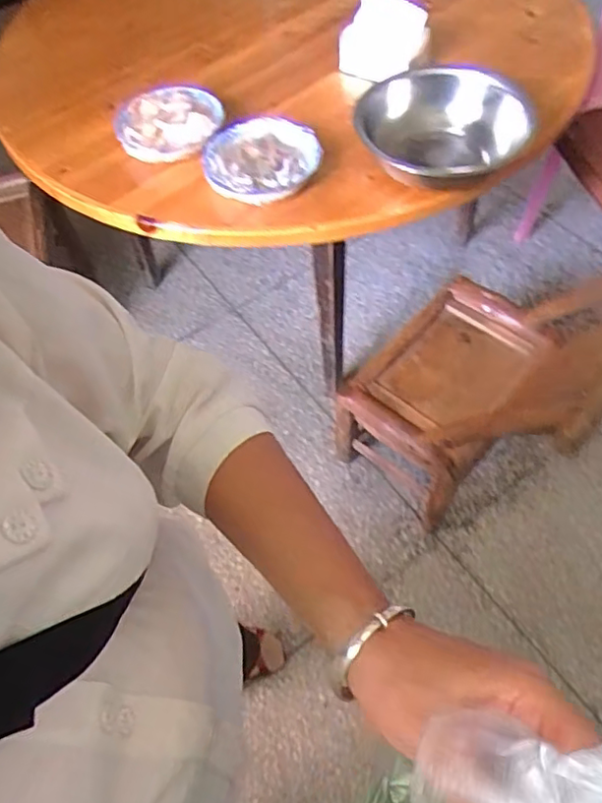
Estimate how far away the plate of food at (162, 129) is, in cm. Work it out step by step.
Edges: (113, 121), (225, 121)
Real size ≈ 18.6 cm
Size in pixels = 225 − 113 = 112 px
Focal length ≈ 610 px
Depth = focal length × real size ÷ size in pixels = 610 × 18.6 ÷ 112 = 101.3 cm
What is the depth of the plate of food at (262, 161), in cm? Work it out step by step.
Edges: (201, 159), (322, 159)
Real size ≈ 18.9 cm
Size in pixels = 322 − 201 = 121 px
Depth = focal length × real size ÷ size in pixels = 610 × 18.9 ÷ 121 = 95.3 cm
